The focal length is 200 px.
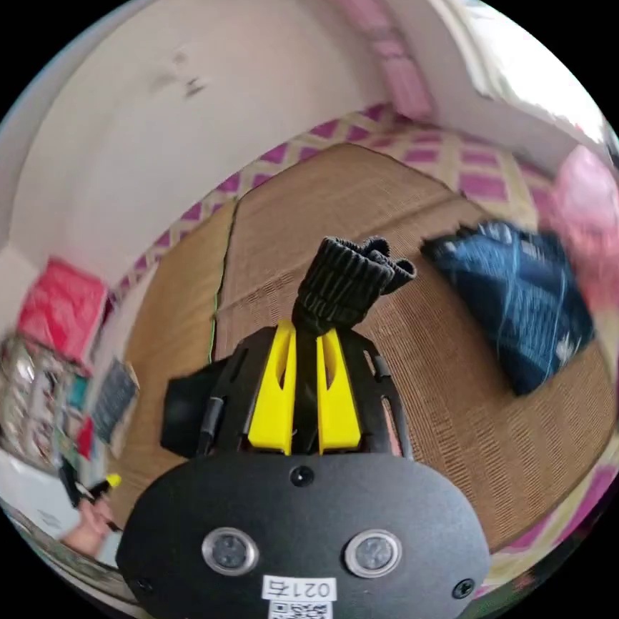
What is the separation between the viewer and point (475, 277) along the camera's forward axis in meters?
0.327

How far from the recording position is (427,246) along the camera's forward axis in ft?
1.417

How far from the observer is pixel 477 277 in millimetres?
325

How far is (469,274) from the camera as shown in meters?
0.338
